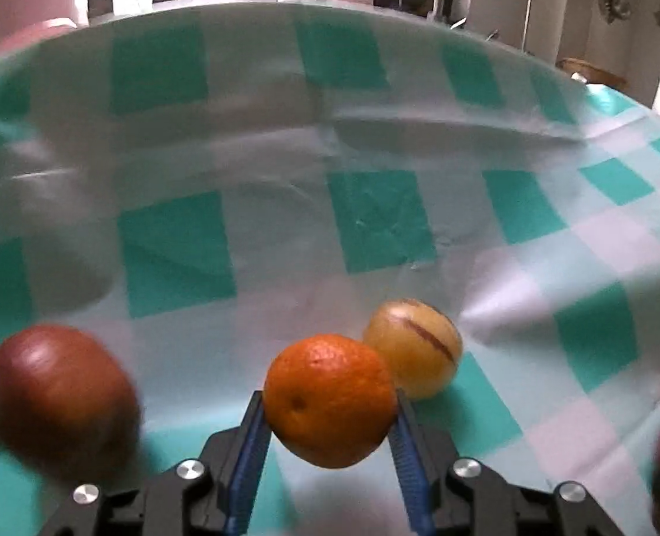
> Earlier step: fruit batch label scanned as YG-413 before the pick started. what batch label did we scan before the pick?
YG-413
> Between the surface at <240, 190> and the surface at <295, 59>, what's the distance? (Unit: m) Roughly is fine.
0.09 meters.
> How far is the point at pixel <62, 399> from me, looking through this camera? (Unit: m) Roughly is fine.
0.09 meters.
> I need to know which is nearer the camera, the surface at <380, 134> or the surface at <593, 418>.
The surface at <593, 418>.
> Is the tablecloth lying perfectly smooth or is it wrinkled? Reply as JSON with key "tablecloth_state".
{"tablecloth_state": "wrinkled"}
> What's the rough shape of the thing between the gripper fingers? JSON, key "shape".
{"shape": "round"}
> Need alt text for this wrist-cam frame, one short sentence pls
A gripper holds an orange citrus fruit above a green and white checked tablecloth, with other fruit nearby.
